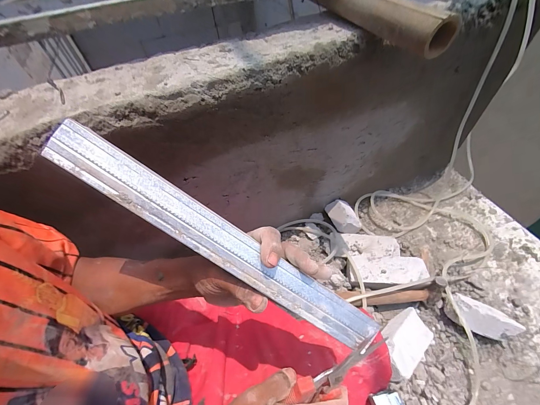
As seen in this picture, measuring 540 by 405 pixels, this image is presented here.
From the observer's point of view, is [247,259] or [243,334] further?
[243,334]

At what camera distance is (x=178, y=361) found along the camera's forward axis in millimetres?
392

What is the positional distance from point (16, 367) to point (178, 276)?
5.51 inches

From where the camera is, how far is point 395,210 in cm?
86.8

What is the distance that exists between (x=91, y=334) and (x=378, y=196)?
85.9 cm

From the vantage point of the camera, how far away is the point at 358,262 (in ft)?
2.313

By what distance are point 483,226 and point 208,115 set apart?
915 mm

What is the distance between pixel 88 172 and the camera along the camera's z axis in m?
0.205

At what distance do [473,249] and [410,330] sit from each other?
1.291 ft

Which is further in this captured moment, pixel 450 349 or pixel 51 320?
pixel 450 349

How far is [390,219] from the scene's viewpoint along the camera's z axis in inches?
33.41

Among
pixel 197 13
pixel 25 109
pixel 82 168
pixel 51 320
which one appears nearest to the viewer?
pixel 82 168

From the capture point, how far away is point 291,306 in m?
0.235

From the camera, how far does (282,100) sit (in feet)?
1.571

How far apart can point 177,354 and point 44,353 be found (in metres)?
0.223

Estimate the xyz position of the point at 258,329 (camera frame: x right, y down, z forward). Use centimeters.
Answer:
(-2.0, 22.0, 43.3)

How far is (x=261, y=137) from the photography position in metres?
0.520

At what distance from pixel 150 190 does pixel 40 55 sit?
5.330 feet

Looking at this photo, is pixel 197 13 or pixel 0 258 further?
pixel 197 13

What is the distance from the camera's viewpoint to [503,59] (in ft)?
2.116

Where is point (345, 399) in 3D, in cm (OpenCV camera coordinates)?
(8.2, 21.3, 26.9)

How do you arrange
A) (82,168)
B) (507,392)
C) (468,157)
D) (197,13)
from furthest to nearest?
(468,157), (507,392), (197,13), (82,168)

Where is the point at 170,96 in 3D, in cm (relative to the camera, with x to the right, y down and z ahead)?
(-15.9, -17.1, 40.0)
